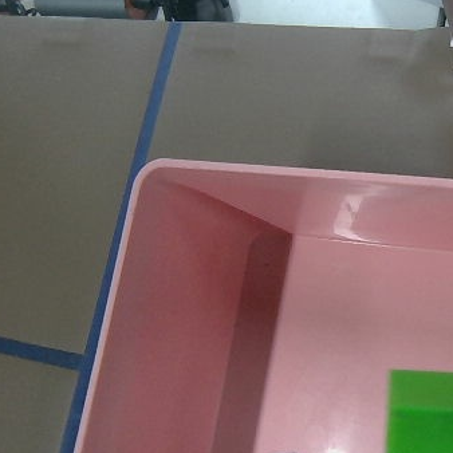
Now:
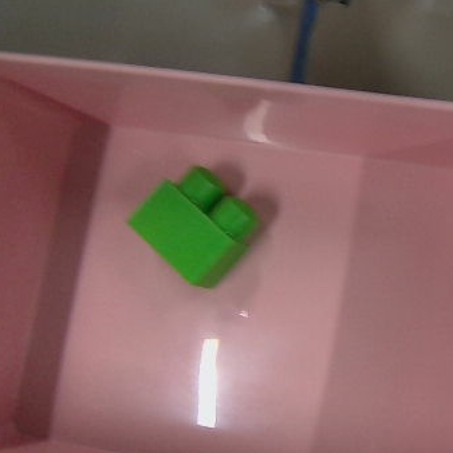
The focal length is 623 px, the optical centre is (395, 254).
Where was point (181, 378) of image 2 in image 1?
out of view
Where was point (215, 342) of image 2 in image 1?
out of view
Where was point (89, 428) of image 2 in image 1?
out of view
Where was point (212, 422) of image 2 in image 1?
out of view
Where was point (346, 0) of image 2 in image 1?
out of view
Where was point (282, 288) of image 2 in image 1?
out of view
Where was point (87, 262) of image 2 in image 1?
[268, 396]
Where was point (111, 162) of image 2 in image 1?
[295, 277]
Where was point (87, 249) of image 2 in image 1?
[268, 381]
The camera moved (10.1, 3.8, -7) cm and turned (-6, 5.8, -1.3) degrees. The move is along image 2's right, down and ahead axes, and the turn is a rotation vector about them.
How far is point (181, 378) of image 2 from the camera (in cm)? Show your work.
Match in image 1: out of view, so can't triangulate
Depth by eye ≈ 41.7 cm
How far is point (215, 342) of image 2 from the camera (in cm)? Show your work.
Match in image 1: out of view, so can't triangulate
Depth by eye ≈ 41.7 cm
